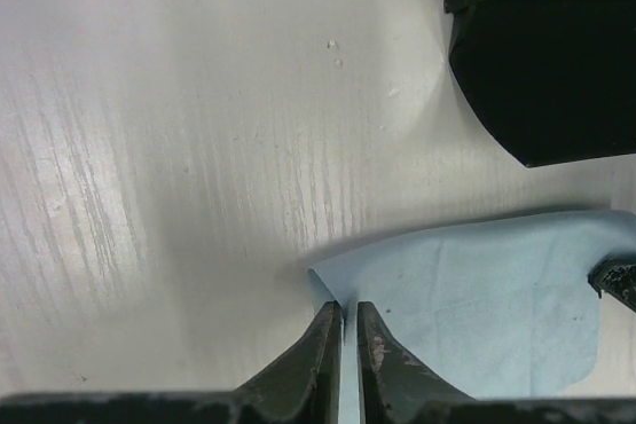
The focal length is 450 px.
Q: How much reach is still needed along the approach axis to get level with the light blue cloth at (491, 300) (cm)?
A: 2.2
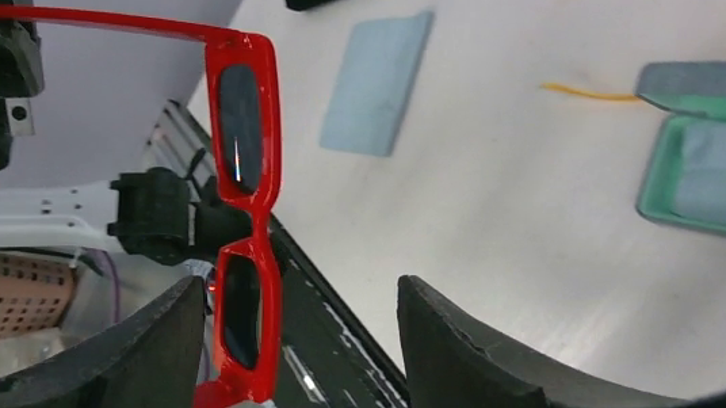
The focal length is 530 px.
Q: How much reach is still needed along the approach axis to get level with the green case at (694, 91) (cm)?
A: 12.7
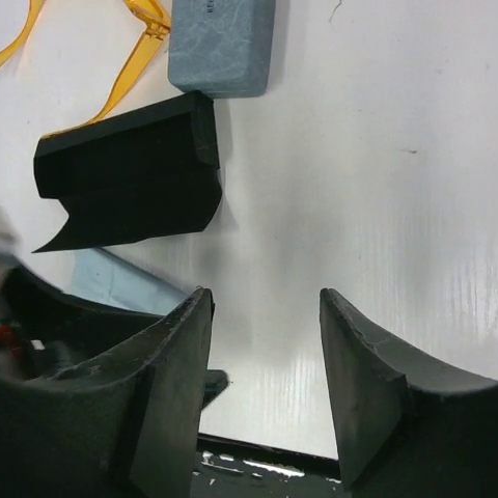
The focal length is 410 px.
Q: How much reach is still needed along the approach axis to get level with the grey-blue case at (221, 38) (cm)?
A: 19.0
